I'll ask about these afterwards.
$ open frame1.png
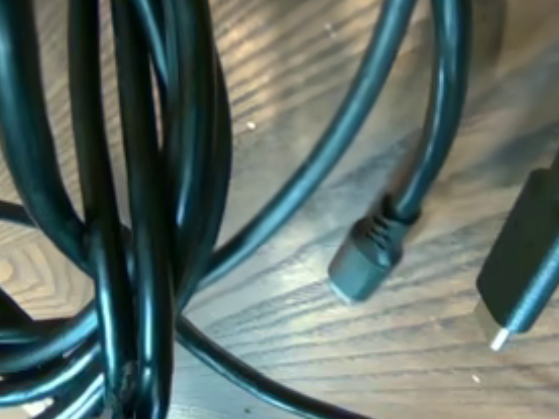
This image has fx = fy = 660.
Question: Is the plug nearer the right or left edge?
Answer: right

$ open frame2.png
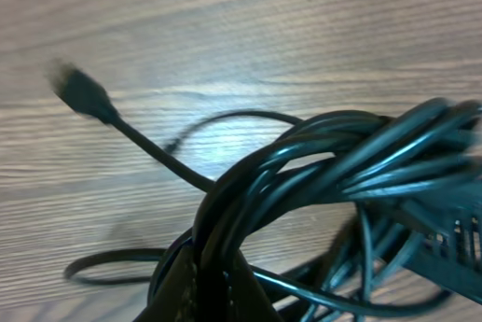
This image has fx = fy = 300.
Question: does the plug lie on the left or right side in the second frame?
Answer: left

